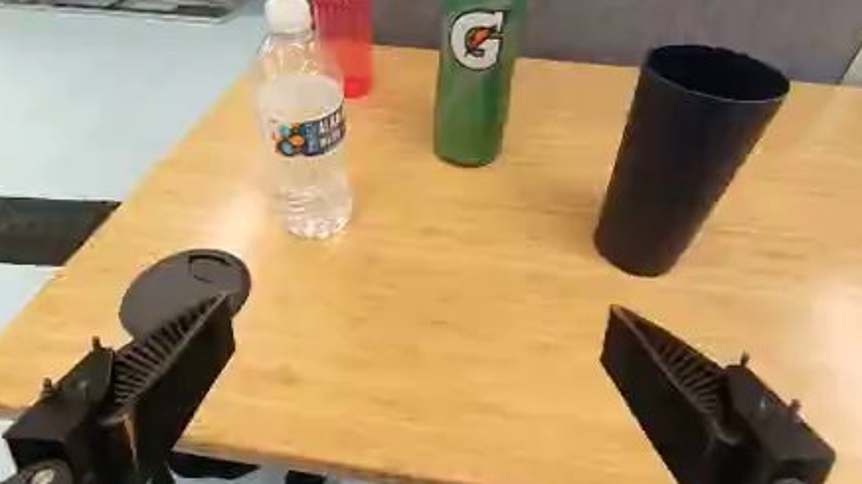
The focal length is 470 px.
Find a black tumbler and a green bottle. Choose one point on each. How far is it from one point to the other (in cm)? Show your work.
Black tumbler: pixel (681, 166), depth: about 31.2 cm
Green bottle: pixel (475, 81), depth: about 42.9 cm
Difference in the image plane: about 14.9 cm
Depth difference = 42.9 - 31.2 = 11.7 cm
Distance = sqrt(difference in the image plane^2 + depth difference^2) = sqrt(14.9^2 + 11.7^2) = 18.9 cm
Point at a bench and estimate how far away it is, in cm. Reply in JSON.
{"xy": [420, 372], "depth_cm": 31.8}
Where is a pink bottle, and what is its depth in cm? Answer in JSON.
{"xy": [344, 28], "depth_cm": 54.4}
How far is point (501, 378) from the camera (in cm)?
31.6
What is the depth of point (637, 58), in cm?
71.4
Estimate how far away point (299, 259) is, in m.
0.390
